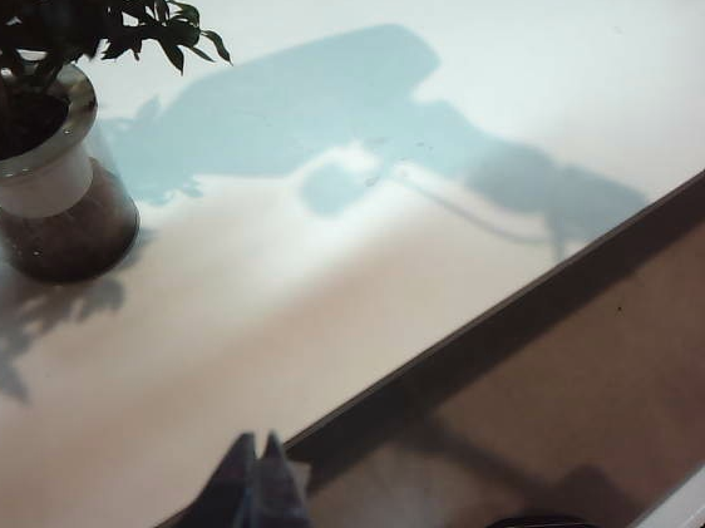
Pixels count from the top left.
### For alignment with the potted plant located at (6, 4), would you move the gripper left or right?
Going by the photo, left.

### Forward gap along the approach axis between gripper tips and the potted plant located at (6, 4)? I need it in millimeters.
241 millimeters more.

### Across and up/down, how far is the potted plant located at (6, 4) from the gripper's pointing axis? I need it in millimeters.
Shift 148 millimeters to the left and 38 millimeters up.

